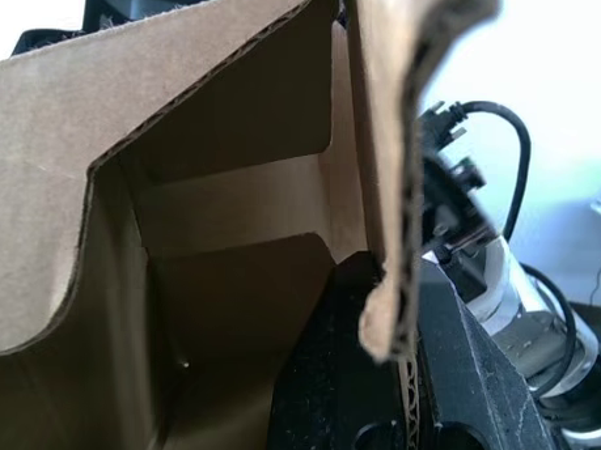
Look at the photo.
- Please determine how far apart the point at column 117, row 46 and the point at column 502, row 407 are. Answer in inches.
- Somewhere around 2.5in.
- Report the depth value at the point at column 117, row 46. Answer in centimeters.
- That's 6.2cm.
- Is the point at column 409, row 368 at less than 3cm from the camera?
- no
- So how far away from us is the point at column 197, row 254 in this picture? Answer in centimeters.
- Close to 14.5cm.
